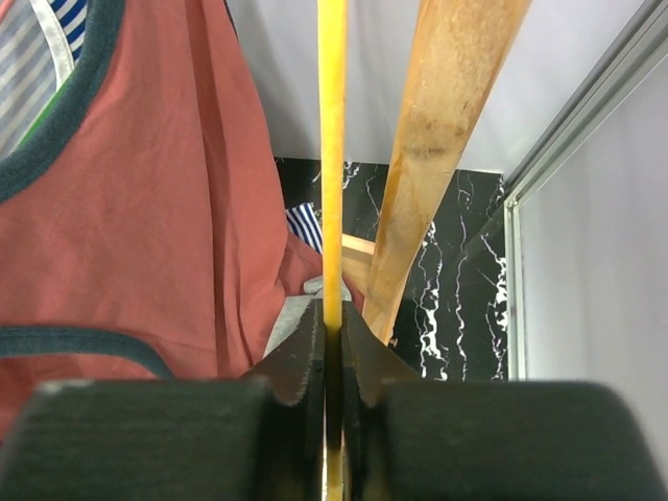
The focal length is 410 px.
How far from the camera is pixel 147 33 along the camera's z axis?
244 mm

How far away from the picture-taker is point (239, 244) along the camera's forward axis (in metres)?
0.40

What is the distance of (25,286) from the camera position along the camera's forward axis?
202 mm

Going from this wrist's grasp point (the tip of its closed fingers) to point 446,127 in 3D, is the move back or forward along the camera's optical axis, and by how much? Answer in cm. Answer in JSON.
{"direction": "back", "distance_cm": 6.4}

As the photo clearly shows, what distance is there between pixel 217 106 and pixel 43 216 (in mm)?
178

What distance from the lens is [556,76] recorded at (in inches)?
16.13

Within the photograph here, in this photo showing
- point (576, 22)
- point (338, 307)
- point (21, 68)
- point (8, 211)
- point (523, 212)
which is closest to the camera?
point (338, 307)

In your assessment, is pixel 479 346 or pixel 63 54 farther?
pixel 479 346

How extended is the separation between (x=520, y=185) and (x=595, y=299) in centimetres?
22.8

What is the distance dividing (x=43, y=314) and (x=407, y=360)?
1.323 ft

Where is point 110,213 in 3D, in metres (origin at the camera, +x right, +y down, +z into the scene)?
(-0.139, -0.025, 0.247)

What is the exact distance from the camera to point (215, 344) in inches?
15.07

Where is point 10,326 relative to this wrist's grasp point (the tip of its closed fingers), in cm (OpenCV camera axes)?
(-16.1, 1.6, 5.2)

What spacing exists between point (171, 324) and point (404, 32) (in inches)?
13.08

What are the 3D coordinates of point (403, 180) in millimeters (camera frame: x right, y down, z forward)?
(17, -19, 106)

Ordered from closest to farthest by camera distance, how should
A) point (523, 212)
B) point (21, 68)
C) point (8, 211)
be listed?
point (8, 211) → point (21, 68) → point (523, 212)

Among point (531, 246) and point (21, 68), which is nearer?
point (21, 68)

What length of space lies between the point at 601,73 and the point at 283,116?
350 mm

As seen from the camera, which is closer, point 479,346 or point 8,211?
point 8,211

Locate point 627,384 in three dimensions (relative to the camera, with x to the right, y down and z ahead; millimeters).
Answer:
(239, 107, 333)

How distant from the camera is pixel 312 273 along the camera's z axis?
488 millimetres

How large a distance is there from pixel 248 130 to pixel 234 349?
210 millimetres

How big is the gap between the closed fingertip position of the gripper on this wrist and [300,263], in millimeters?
332

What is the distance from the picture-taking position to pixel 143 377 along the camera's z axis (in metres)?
0.33

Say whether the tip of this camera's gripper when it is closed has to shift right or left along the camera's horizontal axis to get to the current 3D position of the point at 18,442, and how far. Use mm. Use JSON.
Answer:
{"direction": "left", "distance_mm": 23}

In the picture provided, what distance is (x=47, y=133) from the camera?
0.647 feet

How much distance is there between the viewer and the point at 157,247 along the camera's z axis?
0.29 meters
